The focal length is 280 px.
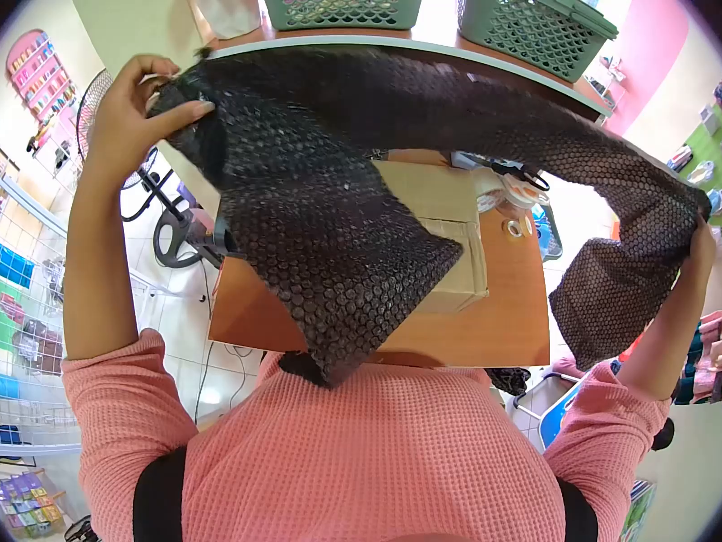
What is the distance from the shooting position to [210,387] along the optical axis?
3.228 feet

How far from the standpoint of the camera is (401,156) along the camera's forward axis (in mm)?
569

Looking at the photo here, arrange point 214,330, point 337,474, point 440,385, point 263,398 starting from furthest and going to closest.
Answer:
1. point 214,330
2. point 440,385
3. point 263,398
4. point 337,474

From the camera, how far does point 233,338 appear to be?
39.8 cm

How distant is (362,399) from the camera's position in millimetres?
252

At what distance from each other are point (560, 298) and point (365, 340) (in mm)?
529

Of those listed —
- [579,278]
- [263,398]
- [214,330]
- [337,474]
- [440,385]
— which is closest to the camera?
[337,474]

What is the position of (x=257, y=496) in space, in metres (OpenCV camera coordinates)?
(-0.068, 0.150, 0.130)

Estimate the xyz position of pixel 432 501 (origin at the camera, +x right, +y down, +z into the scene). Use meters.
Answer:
(0.053, 0.165, 0.144)

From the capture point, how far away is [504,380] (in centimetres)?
60.3

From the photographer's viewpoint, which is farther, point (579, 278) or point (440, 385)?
point (579, 278)

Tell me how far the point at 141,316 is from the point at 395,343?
41.46 inches

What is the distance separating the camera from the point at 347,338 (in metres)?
0.23

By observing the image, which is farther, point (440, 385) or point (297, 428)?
point (440, 385)

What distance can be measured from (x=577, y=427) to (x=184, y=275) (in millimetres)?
1489

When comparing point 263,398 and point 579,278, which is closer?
point 263,398

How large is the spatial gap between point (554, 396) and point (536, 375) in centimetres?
14.8

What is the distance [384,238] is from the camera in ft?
1.01

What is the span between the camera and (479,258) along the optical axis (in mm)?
351

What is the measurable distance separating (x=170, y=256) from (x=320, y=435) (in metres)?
1.39

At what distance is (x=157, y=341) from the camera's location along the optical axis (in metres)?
0.28

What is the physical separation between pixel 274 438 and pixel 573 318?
0.62 m

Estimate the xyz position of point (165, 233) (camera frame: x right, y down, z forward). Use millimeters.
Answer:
(-1062, -212, 1231)
